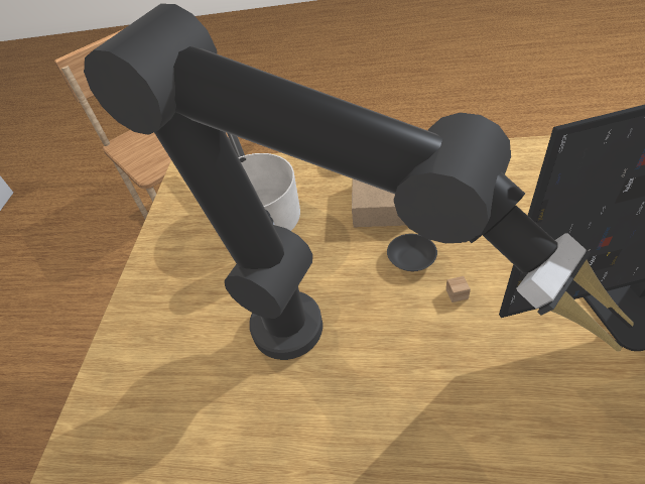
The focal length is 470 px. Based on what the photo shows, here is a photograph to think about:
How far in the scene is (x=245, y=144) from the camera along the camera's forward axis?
265.8cm

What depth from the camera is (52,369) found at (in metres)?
1.796

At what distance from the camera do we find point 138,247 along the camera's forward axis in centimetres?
112.5

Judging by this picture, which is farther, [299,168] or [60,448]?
[299,168]

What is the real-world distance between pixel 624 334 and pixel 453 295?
28.4 centimetres

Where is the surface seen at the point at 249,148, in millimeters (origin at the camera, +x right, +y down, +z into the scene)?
(-418, -528, 2627)

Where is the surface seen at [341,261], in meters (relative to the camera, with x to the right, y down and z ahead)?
(0.038, 0.042, 1.025)

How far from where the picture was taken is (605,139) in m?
0.553

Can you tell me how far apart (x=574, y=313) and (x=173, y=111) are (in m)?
0.504

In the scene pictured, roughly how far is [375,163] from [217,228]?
0.270m

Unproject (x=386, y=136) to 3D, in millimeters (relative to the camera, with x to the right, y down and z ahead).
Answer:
(71, -119, 532)

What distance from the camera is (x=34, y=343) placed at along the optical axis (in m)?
1.890

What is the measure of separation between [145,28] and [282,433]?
63.8 cm

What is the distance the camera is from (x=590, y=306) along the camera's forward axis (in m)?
0.886

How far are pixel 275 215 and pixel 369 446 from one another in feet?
1.663

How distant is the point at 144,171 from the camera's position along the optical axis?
182.5 cm

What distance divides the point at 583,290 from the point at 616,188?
9.26 inches

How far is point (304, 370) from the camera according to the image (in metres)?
0.861

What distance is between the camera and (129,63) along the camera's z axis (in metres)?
0.481
